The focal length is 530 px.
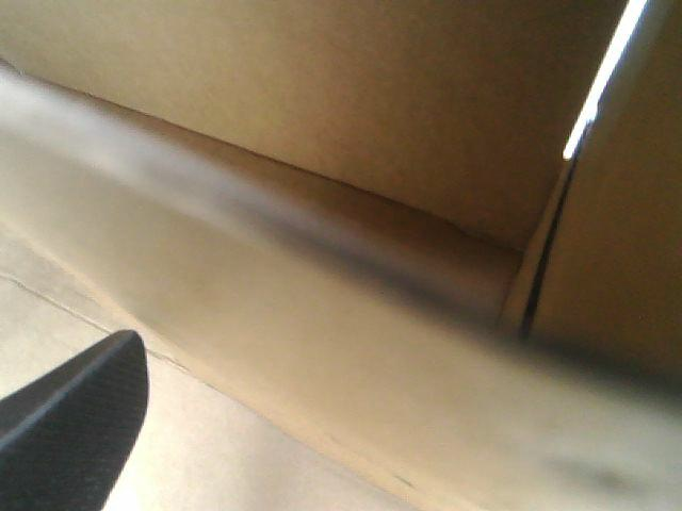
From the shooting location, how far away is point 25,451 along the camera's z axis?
77 millimetres

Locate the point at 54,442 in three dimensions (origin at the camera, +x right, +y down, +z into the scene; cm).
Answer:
(-4.6, 3.4, 8.5)

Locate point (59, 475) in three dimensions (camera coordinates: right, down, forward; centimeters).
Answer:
(-4.6, 4.0, 8.7)

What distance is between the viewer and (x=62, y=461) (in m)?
0.088

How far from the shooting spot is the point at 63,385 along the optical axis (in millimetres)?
91

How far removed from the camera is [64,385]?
0.091 meters

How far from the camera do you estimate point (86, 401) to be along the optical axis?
9.5cm

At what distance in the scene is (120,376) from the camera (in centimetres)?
10.7

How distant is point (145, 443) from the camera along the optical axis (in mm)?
203

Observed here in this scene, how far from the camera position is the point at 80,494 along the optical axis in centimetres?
9.4

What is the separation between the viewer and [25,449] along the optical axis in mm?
77
